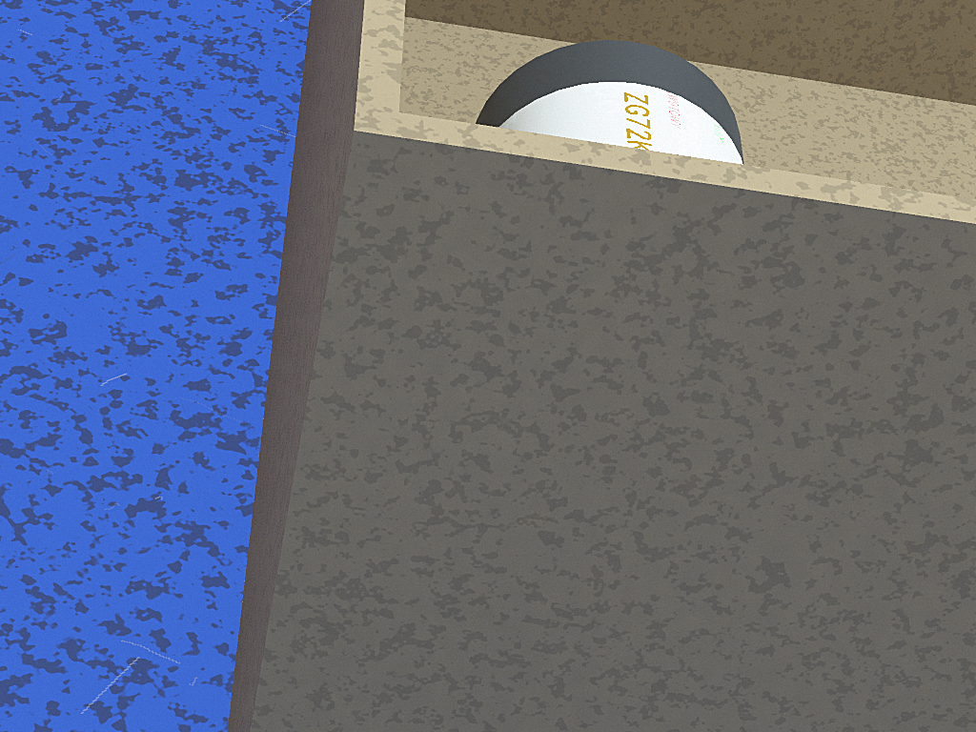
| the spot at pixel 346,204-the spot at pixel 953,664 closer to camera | spot at pixel 346,204 |
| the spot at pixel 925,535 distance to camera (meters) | 0.267 |
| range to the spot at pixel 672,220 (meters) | 0.240 |
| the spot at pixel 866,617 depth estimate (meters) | 0.276 |
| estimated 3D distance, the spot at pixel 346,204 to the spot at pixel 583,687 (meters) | 0.074 |
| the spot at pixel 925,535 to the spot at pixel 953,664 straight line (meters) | 0.021 |
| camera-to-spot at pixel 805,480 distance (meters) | 0.262 |
